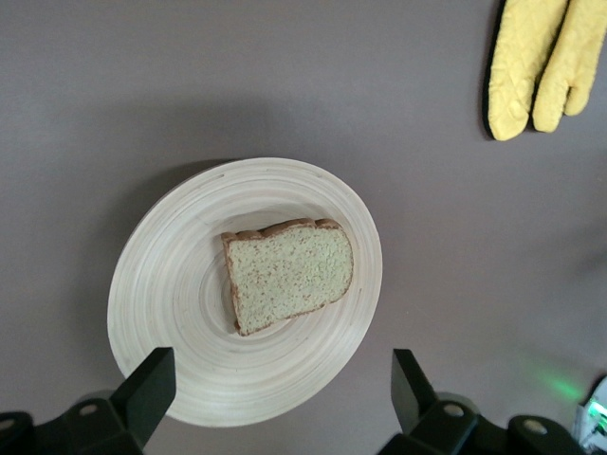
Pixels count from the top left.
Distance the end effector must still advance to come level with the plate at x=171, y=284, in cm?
19.1 centimetres
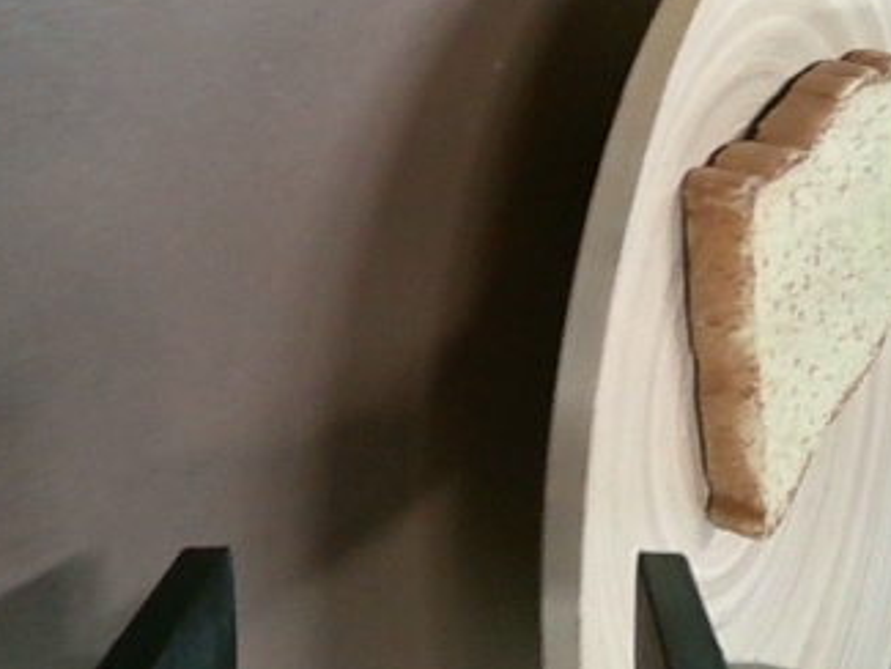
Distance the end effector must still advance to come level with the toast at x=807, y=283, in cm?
11.8 centimetres
